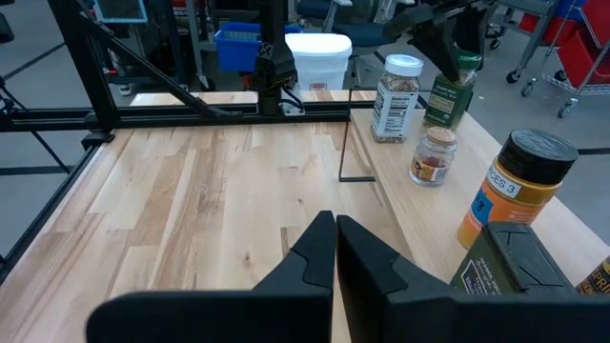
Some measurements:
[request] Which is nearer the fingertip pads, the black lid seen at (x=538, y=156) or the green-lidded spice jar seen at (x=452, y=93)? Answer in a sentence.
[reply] The black lid is the nearer one.
